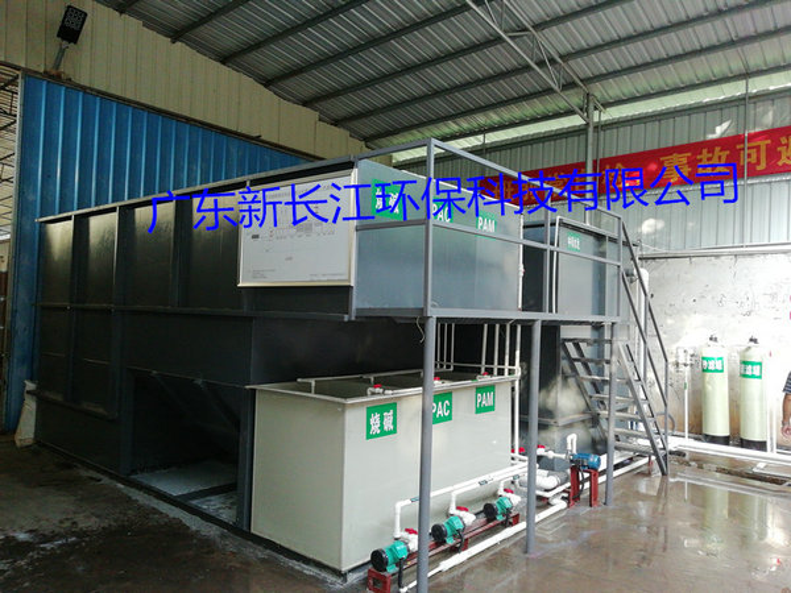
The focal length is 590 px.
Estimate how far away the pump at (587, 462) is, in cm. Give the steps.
Opposite edges: (569, 460), (601, 463)
Actual size ≈ 26.9 cm
Apparent size = sqrt((601 - 569)^2 + (463 - 460)^2) = 32 px
Distance from the camera = focal length * actual size / apparent size = 590 * 26.9 / 32 = 496.0 cm
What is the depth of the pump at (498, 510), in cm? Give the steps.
Opposite edges: (482, 509), (512, 509)
Actual size ≈ 22.1 cm
Apparent size = 512 - 482 = 30 px
Distance from the camera = focal length * actual size / apparent size = 590 * 22.1 / 30 = 434.6 cm
